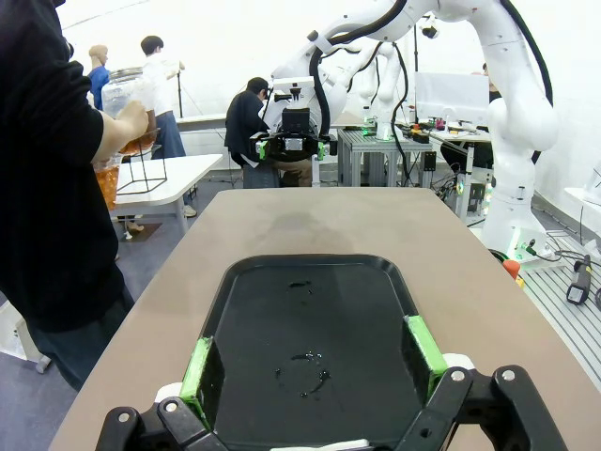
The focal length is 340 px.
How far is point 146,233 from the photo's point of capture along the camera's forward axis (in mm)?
2864

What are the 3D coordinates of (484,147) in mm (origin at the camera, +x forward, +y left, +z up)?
(2508, -1488, 806)

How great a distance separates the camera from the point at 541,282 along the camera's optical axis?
67.2cm

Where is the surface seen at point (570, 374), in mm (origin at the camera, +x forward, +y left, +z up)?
(306, -327, -162)

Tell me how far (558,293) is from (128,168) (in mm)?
1460

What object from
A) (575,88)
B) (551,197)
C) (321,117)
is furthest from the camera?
(551,197)

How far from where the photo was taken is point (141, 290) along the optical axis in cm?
205.5

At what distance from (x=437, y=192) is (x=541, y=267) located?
213.1cm

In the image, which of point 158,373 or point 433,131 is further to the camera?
point 433,131

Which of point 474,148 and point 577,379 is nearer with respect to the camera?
point 577,379

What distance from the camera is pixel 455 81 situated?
2.068 metres

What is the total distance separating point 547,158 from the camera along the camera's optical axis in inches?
110.92

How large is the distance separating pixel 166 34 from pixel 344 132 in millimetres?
2475

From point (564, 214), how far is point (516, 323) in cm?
314.9

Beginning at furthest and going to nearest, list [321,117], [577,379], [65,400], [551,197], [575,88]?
[551,197]
[575,88]
[65,400]
[321,117]
[577,379]

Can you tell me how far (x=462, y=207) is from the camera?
2.542m

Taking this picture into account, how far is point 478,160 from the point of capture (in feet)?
8.448

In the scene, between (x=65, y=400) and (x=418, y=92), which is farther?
(x=418, y=92)

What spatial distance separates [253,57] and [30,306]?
369.9cm

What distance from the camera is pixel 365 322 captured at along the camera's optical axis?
1.377 feet

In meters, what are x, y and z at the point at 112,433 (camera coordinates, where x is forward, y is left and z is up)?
(0.080, 0.060, -0.058)

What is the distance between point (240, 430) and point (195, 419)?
0.230m

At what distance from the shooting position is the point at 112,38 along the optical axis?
3120 mm
